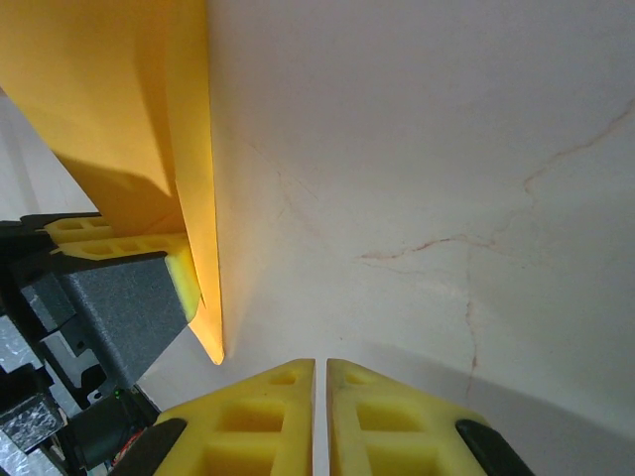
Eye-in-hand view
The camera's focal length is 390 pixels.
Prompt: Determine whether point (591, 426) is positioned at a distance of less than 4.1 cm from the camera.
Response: No.

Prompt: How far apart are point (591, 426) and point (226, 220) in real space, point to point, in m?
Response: 0.149 m.

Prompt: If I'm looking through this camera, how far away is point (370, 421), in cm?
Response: 7.3 cm.

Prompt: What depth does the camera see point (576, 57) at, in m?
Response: 0.071 m.

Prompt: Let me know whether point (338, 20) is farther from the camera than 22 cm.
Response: No.

